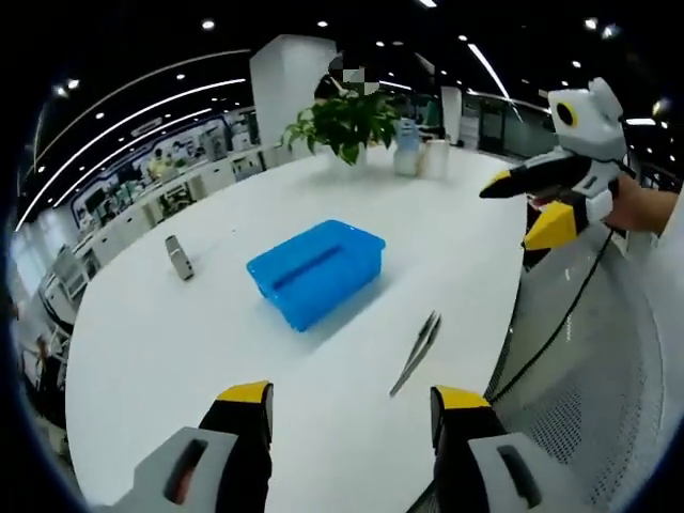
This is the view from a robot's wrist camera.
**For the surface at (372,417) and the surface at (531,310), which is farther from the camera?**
The surface at (531,310)

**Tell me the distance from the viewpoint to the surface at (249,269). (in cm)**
About 28.1 cm

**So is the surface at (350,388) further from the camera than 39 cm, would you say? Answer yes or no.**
No

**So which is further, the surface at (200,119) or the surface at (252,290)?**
The surface at (200,119)

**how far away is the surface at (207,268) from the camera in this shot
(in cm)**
About 39.6 cm

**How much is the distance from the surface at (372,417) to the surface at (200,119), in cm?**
About 600.7 cm

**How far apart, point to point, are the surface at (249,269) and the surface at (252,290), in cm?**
About 6.6 cm

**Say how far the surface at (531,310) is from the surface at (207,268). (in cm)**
About 58.4 cm

